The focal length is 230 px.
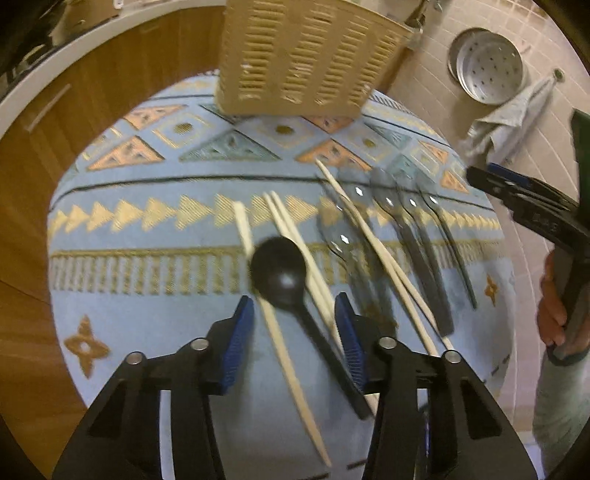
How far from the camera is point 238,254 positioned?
0.147 metres

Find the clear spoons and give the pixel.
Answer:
[391, 207]

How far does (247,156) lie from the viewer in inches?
7.20

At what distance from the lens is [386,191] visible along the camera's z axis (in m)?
0.208

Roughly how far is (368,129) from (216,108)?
187 millimetres

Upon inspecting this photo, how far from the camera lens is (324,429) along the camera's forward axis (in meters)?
0.110

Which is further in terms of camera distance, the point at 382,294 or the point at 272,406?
the point at 382,294

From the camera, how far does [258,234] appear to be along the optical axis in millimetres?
156

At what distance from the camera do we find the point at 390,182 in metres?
0.218

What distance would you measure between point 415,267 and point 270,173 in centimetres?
14.9

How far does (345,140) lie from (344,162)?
0.038m

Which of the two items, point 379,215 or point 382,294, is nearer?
point 382,294

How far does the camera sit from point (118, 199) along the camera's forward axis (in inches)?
5.41

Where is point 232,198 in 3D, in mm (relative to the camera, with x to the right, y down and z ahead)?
(-46, -35, 163)

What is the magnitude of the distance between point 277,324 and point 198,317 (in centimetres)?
4.9

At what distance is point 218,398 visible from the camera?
0.349 feet

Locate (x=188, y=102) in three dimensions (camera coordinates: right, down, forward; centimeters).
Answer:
(-11.9, -16.1, 19.8)

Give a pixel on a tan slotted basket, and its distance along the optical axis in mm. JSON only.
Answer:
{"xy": [302, 55], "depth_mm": 156}

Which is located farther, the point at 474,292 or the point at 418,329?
the point at 474,292
